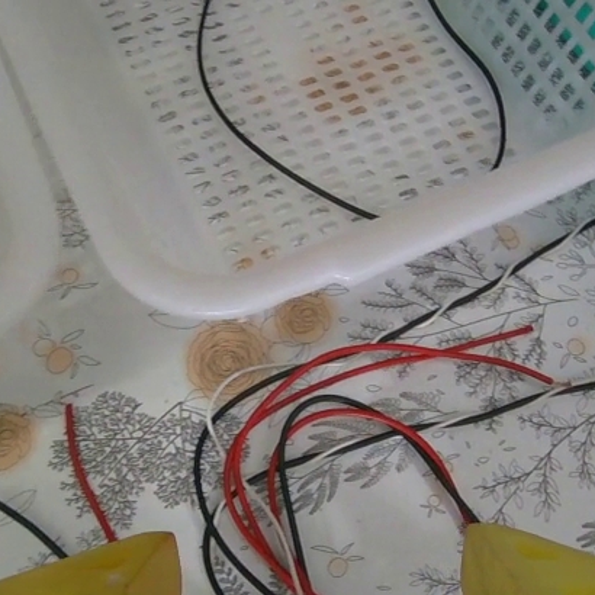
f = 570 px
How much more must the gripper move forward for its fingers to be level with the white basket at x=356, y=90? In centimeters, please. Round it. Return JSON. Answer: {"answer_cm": 28}
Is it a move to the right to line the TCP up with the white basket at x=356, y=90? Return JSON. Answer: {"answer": true}
